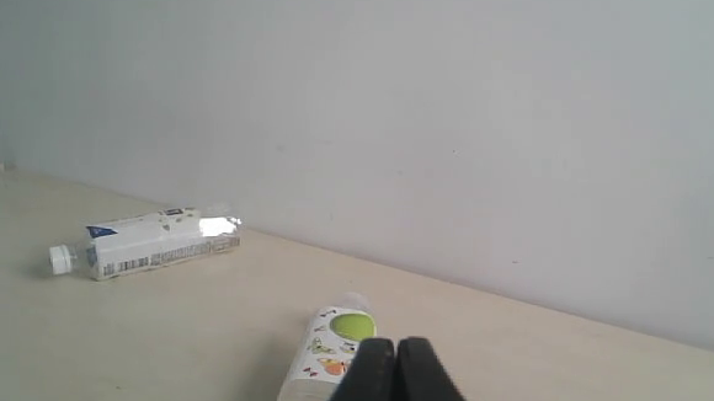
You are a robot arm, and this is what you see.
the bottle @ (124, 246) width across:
0.061 metres
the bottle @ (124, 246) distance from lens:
0.673 metres
